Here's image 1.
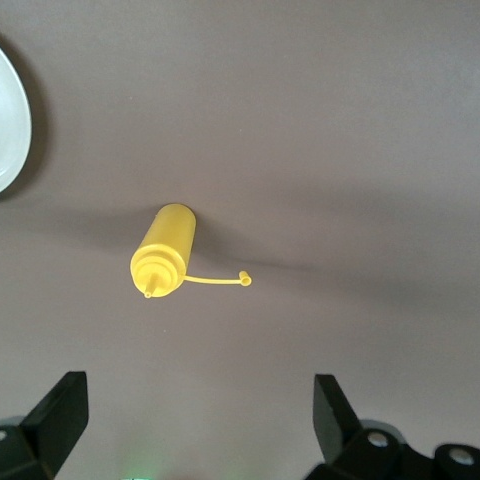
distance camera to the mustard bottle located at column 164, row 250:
32.7 centimetres
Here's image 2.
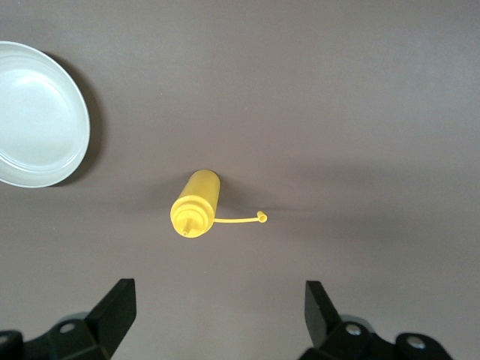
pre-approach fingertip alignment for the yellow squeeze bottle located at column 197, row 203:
Left: 3.5 centimetres and up: 1.9 centimetres
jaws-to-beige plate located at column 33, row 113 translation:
Left: 28.8 centimetres, up: 12.9 centimetres and forward: 27.2 centimetres
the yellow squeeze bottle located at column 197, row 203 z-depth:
30.8 centimetres
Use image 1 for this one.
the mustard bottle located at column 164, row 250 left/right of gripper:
Left
